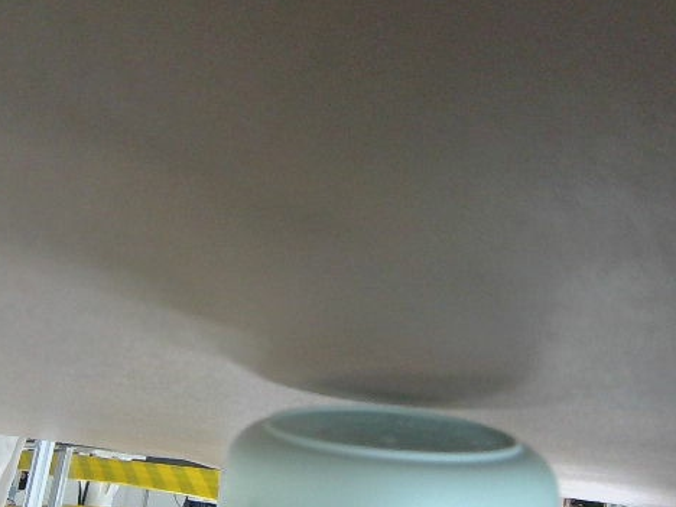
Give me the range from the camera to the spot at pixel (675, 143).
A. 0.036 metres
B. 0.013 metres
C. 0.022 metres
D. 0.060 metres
A
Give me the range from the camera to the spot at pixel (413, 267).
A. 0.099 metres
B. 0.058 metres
B
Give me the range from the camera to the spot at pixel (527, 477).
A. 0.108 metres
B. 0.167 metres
A
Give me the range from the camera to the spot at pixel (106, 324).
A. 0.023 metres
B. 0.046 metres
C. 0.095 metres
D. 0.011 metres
C
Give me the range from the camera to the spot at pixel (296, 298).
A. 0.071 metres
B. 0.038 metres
A
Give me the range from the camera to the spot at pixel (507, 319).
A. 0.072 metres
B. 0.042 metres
A
